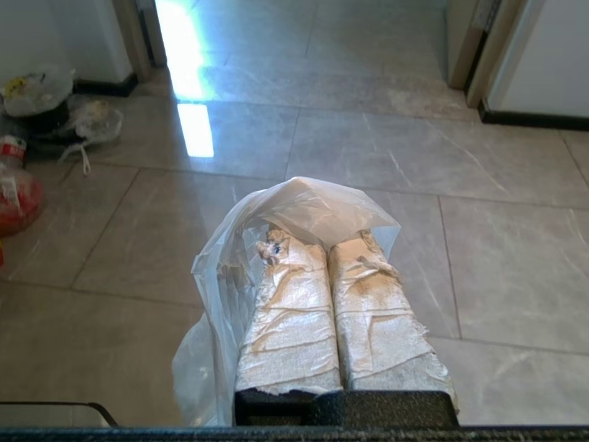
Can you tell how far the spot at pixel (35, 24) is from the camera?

45.7 in.

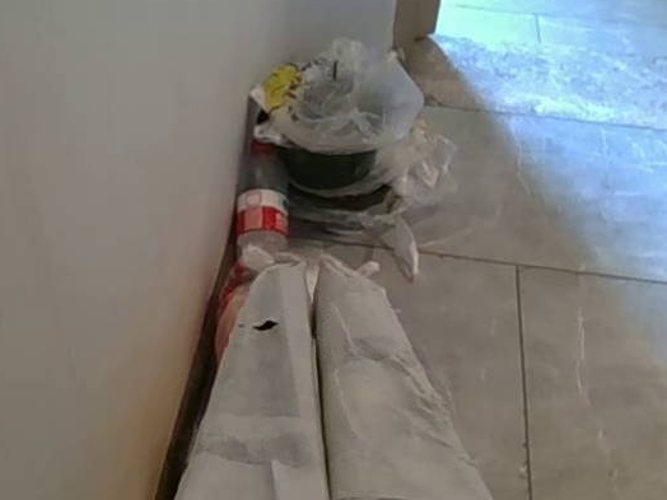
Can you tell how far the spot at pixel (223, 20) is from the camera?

32.6 in.

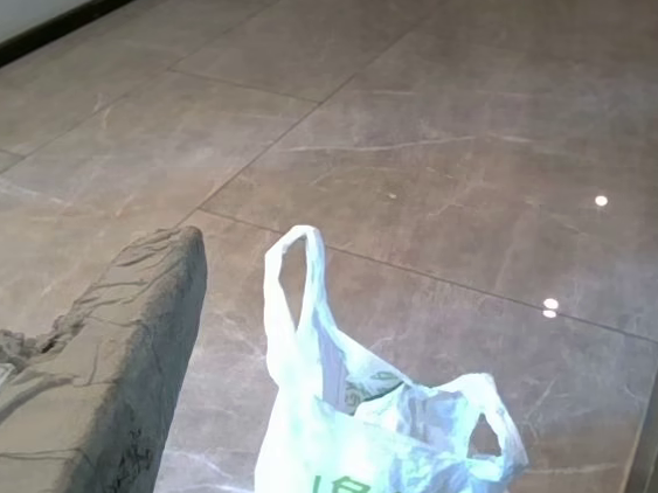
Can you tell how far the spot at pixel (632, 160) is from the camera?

53.9 in.

